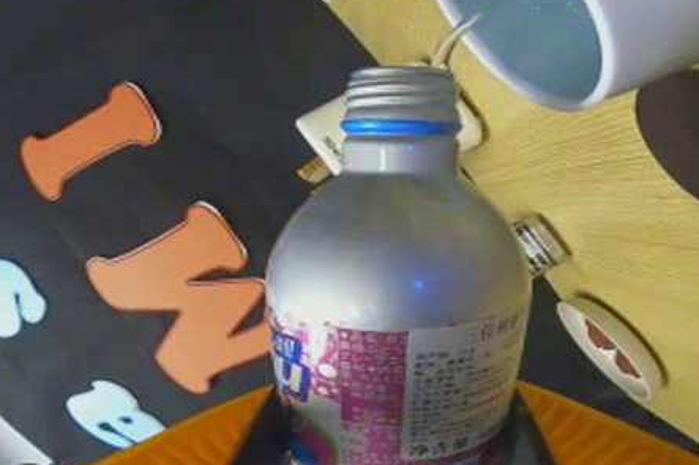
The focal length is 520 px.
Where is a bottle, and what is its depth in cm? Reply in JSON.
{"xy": [396, 268], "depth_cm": 10.2}
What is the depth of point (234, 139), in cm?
87.7
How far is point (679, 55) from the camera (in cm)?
11.6
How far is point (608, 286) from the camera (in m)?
0.500
